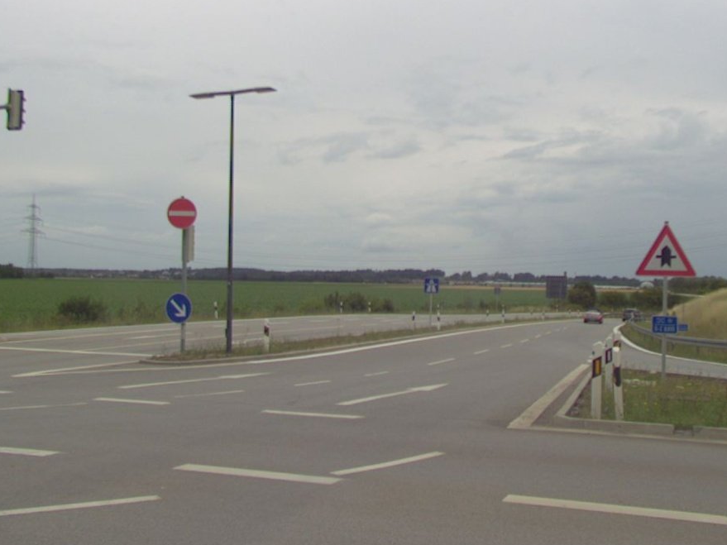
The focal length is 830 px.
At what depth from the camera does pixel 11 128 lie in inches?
849

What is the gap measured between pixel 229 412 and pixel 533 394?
594 centimetres

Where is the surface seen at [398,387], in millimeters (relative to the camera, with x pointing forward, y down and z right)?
(16002, 2179, 670)

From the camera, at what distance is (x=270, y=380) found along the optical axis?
1678 centimetres

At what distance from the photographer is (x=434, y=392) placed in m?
15.2

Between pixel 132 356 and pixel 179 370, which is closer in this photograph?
pixel 179 370

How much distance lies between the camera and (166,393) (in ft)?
45.5

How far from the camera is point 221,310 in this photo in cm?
5428

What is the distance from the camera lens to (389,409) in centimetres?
1202

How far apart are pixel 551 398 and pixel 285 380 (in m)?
5.46

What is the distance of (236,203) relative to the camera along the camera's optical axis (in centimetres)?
2036

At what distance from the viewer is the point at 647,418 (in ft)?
36.3

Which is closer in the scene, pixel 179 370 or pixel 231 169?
pixel 179 370

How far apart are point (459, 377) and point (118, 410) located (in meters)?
9.53

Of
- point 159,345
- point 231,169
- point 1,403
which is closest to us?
point 1,403

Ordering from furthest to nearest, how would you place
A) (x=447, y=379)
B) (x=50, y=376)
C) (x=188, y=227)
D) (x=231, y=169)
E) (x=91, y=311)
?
1. (x=91, y=311)
2. (x=231, y=169)
3. (x=188, y=227)
4. (x=447, y=379)
5. (x=50, y=376)

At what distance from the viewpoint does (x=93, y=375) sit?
16929 mm

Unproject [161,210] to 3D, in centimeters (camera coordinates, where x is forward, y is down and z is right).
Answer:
(2025, -148, -495)

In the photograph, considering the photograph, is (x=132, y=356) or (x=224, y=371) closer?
(x=224, y=371)

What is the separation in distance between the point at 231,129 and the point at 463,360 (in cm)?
972

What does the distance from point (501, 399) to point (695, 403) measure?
3.04m

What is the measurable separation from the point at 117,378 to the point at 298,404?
550 cm

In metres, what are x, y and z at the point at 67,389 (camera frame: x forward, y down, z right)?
(14.09, 1.95, -5.04)
